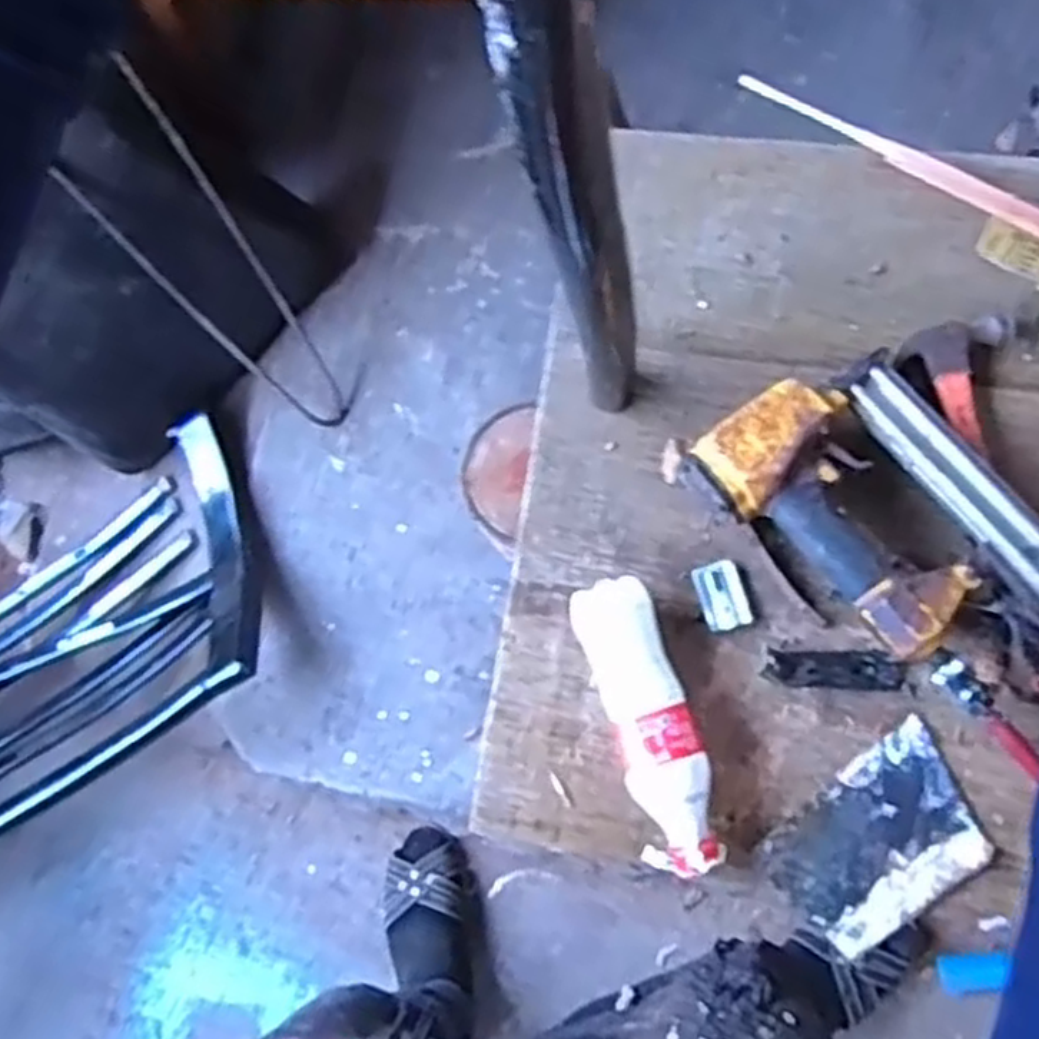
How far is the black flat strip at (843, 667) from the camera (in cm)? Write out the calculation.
Endpoints: (762, 669), (906, 671)
Actual span ≈ 9.9 cm
Span in pixels = √((906 - 762)² + (671 - 669)²) = 144 px
Focal length ≈ 1030 px
Distance from the camera = focal length · actual span / span in pixels = 1030 · 9.9 / 144 = 70.8 cm
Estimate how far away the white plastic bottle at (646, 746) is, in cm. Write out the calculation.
Endpoints: (604, 578), (696, 877)
Actual span ≈ 21.1 cm
Span in pixels = √((696 - 604)² + (877 - 578)²) = 313 px
Distance from the camera = focal length · actual span / span in pixels = 1030 · 21.1 / 313 = 69.4 cm
